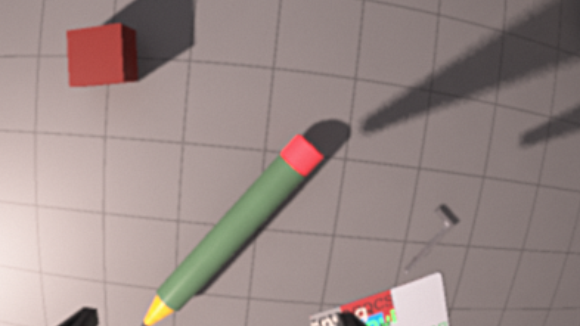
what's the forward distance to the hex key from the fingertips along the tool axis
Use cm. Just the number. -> 9.1
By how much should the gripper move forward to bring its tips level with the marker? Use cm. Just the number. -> 7.9
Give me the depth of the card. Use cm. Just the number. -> 25.5
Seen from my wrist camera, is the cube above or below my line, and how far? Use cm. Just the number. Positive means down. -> -9.5
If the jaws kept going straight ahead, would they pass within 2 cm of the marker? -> yes
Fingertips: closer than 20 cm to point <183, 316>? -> yes
